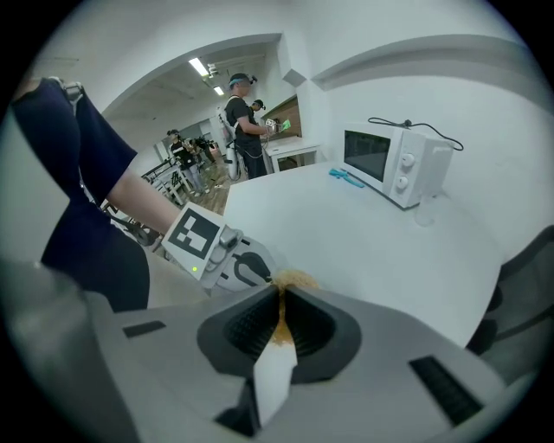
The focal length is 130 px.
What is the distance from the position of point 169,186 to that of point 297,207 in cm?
362.3

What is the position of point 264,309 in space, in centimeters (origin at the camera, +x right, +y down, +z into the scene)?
(-1.2, 6.4, 8.2)

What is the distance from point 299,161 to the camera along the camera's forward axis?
2.054 meters

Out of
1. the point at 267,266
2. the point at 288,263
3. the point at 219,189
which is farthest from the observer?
the point at 219,189

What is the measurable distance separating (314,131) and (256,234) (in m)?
1.537

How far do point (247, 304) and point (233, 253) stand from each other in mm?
146

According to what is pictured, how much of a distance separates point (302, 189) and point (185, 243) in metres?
0.522

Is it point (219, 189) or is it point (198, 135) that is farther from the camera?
point (198, 135)

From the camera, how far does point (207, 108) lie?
3922mm

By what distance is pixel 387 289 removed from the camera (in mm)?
217

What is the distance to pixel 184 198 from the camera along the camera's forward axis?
273.4 centimetres

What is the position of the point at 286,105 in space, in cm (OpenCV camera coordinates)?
(9.7, -240.5, 218.8)

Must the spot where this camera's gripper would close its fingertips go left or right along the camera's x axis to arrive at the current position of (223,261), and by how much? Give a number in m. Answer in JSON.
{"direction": "left", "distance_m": 0.082}

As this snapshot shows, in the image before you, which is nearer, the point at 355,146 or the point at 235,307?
the point at 235,307

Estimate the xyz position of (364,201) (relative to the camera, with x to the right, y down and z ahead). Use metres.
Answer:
(0.318, -0.073, 0.444)

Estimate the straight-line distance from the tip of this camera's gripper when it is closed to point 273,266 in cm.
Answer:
12.1

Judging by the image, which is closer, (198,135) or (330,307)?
(330,307)

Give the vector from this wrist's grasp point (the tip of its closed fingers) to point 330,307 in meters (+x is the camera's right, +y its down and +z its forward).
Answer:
(0.035, -0.003, -0.044)

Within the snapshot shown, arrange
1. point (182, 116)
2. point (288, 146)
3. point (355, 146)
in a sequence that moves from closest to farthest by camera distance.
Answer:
point (355, 146), point (288, 146), point (182, 116)

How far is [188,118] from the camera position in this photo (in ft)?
12.736

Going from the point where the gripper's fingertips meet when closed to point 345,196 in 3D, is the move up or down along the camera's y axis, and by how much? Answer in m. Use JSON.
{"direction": "up", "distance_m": 0.147}

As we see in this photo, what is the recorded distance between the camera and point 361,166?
0.505 m

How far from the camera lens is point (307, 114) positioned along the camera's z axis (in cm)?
131.6

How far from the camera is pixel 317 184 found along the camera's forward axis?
0.589 meters

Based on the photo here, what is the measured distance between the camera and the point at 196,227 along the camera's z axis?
149mm

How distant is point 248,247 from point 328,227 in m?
0.264

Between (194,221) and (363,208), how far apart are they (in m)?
0.485
